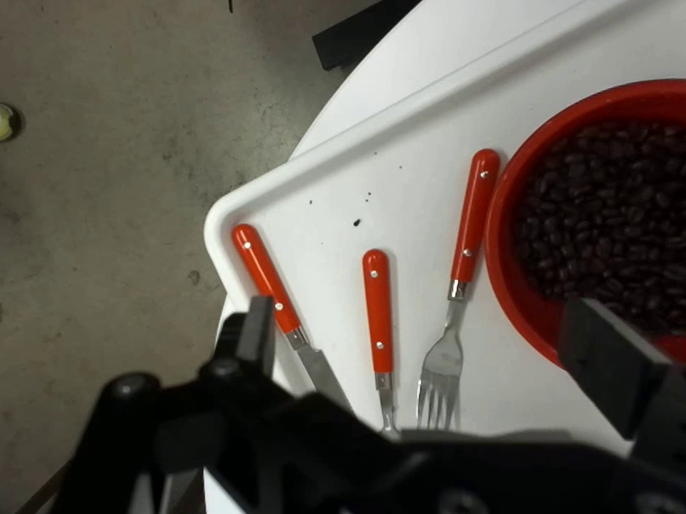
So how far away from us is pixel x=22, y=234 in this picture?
Its depth is about 135.2 cm.
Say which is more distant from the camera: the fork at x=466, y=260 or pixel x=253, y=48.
It's pixel x=253, y=48.
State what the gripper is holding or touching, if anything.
Nothing that can be clearly seen
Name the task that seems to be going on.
Handling cutlery on a tray
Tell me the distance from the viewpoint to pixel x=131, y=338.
It's roughly 132.8 cm from the lens.
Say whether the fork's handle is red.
Yes, the fork has a red handle.
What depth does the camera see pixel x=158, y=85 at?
The camera is 119.6 cm from pixel x=158, y=85.
